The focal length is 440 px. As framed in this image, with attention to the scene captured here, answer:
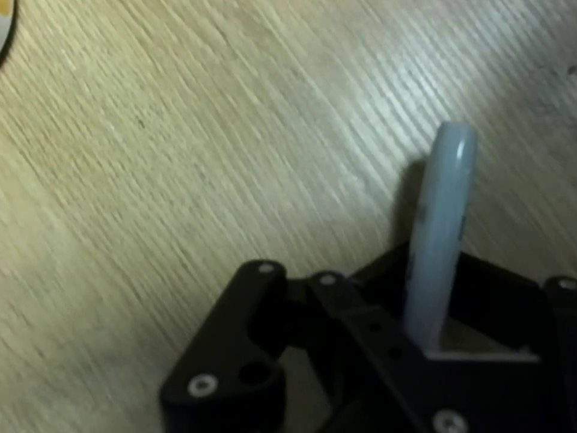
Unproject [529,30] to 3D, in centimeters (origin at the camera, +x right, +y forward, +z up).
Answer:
(8.8, 15.4, 6.8)

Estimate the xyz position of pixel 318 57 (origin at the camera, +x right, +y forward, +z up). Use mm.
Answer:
(11, 163, 59)

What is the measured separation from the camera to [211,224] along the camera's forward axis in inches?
6.51

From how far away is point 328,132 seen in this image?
0.530ft

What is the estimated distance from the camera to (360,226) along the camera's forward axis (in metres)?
0.159

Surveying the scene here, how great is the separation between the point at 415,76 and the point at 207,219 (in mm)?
93

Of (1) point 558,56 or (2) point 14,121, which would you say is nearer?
(1) point 558,56

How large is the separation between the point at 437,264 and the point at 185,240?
0.090 meters

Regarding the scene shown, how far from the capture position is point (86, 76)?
172mm

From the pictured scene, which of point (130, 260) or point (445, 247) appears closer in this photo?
point (445, 247)

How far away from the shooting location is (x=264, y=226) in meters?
0.163

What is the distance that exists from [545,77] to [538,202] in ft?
0.150

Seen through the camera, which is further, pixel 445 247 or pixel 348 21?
pixel 348 21

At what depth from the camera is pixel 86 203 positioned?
17.0 cm

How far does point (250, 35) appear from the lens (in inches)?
6.52

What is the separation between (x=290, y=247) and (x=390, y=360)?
0.084 metres

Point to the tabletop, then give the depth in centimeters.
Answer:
[152, 181], 16.8 centimeters

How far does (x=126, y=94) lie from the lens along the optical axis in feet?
0.557
